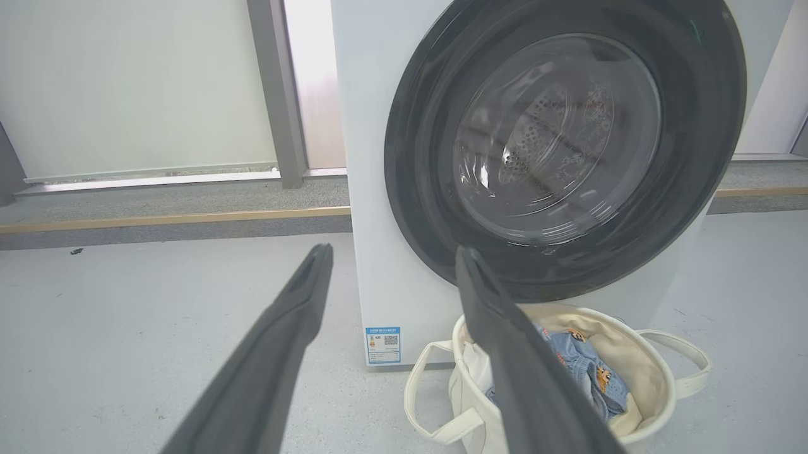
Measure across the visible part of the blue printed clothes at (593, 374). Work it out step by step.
Physical size ≈ 14.4 cm
Opposite edges: (562, 332), (622, 412)
Size in the image = sqrt((622 - 562)^2 + (412 - 332)^2) = 100 px
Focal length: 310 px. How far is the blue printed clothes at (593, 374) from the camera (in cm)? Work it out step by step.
Depth = focal length * physical size / size in the image = 310 * 14.4 / 100 = 44.6 cm
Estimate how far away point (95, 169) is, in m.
1.353
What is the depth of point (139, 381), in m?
0.680
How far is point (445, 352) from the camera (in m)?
0.645
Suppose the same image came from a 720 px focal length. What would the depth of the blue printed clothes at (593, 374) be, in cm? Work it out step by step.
Depth = focal length * physical size / size in the image = 720 * 14.4 / 100 = 103.7 cm
